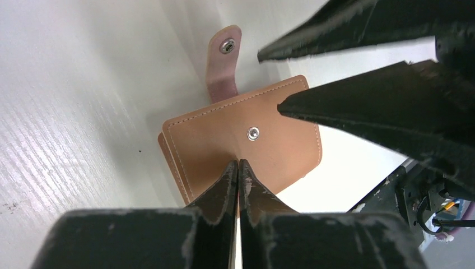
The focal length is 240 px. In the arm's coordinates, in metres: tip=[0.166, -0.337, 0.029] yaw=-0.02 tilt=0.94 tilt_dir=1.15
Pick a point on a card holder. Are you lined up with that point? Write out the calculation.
Card holder: pixel (213, 134)
Where the gripper would land if lowered straight down: (223, 160)
Offset right in the image ≈ -0.015 m
Offset up in the image ≈ 0.020 m
Image right, in the arm's axes = (cos(yaw), sin(yaw)) = (cos(-0.02), sin(-0.02)) = (1.000, -0.020)
Image up, in the arm's axes = (-sin(yaw), cos(yaw)) = (0.020, 1.000)
Move = offset right * image right + offset up * image up = -0.015 * (1.000, -0.020) + 0.020 * (0.020, 1.000) = (-0.015, 0.020) m
New position = tip + move = (0.166, -0.337) + (-0.015, 0.020) = (0.151, -0.317) m
Length of the move = sqrt((-0.015)^2 + 0.020^2) = 0.025 m
Lined up (within 0.02 m)? 0.025 >= 0.02, so no
